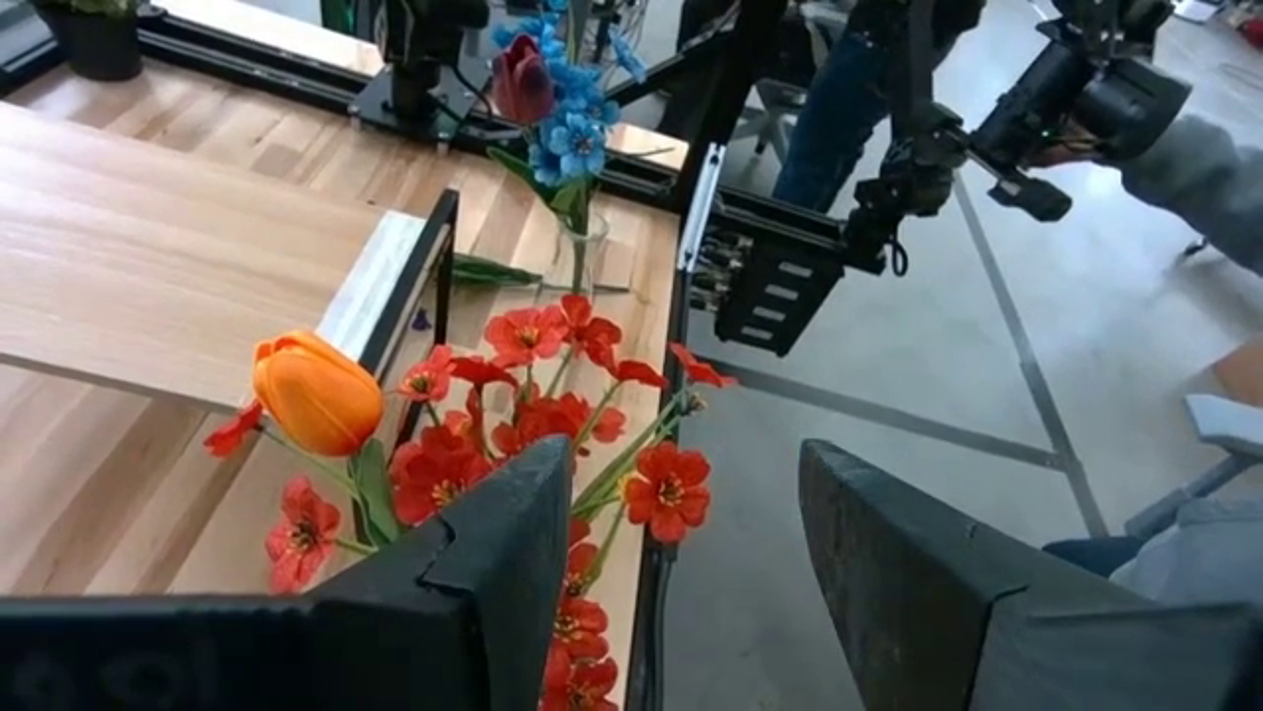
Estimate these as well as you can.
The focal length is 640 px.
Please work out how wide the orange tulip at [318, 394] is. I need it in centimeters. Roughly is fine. I'd say 3 cm.
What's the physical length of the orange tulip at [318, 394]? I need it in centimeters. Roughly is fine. Probably 4 cm.
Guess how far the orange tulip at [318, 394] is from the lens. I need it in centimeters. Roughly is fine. Looks like 20 cm.
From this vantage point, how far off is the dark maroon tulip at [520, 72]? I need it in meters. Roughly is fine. Maybe 0.37 m.
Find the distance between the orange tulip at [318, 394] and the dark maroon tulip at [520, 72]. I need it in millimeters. Somewhere around 249 mm.
